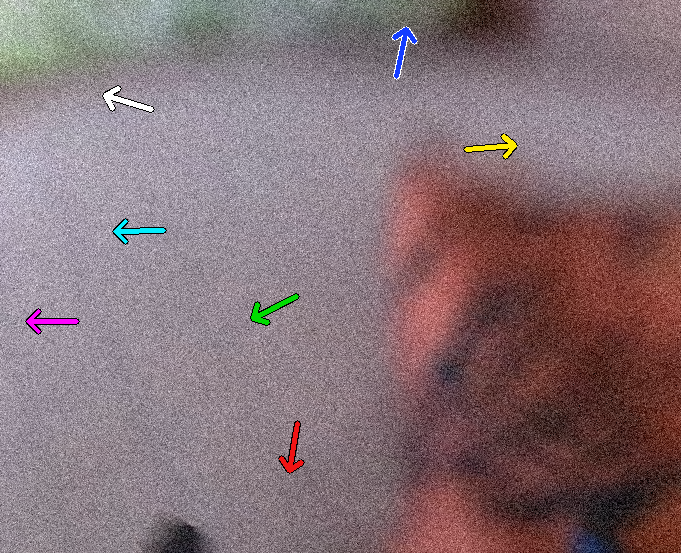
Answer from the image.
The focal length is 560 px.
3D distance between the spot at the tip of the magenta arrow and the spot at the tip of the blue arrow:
27.7 centimetres
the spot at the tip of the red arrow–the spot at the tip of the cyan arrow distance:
14.0 centimetres
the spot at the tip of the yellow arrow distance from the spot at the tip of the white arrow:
25.8 centimetres
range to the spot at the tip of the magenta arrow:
19.9 centimetres
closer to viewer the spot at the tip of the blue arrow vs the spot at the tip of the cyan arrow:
the spot at the tip of the cyan arrow
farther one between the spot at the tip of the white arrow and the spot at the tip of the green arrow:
the spot at the tip of the white arrow
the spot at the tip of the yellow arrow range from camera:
29.6 centimetres
